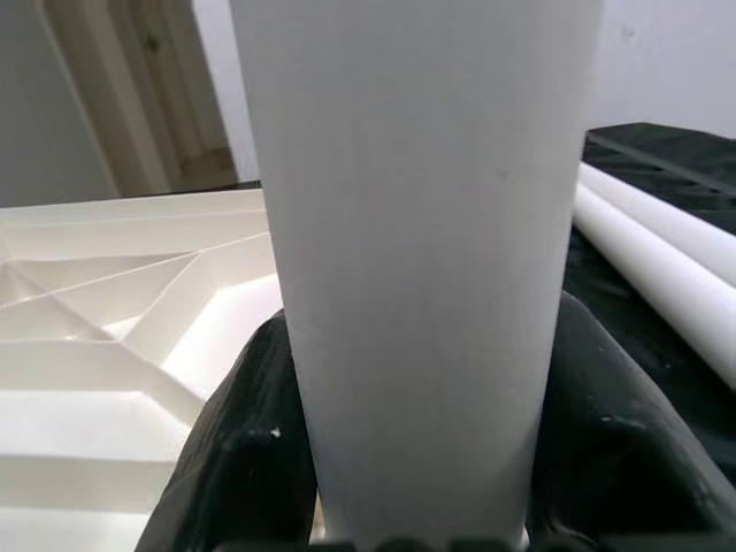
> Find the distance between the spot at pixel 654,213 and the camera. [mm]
approx. 261 millimetres
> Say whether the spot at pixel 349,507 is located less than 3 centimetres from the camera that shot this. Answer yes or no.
no
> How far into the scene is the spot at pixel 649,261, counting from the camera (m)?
approx. 0.223 metres
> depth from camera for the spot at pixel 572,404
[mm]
approx. 56 millimetres
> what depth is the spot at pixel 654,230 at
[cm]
approx. 24.8 centimetres
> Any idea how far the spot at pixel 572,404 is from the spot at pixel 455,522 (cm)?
approx. 2.3 centimetres
